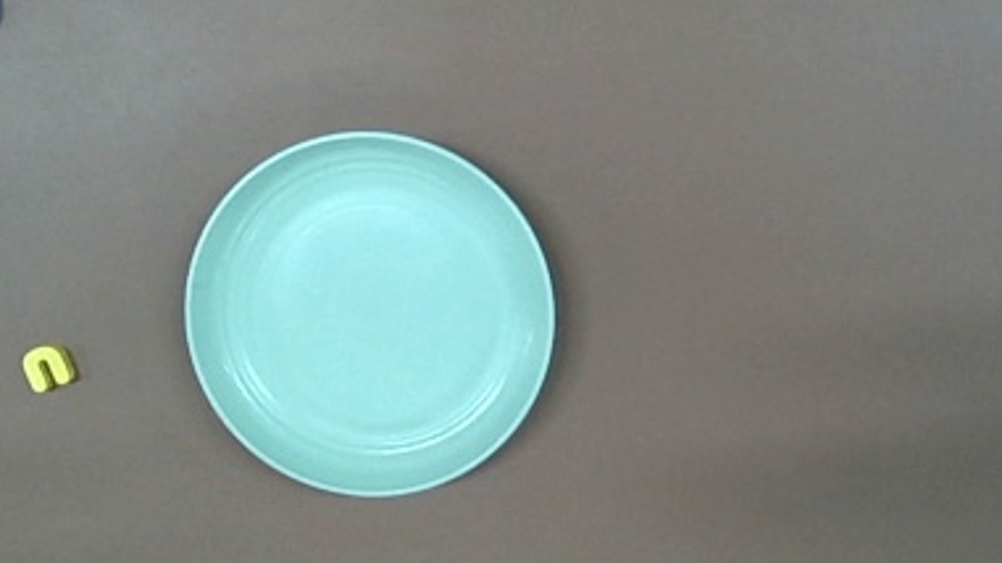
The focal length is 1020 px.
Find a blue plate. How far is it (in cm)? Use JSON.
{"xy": [369, 293], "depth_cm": 56.4}
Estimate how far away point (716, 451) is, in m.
0.577
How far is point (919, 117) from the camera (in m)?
0.548
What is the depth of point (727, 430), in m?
0.575
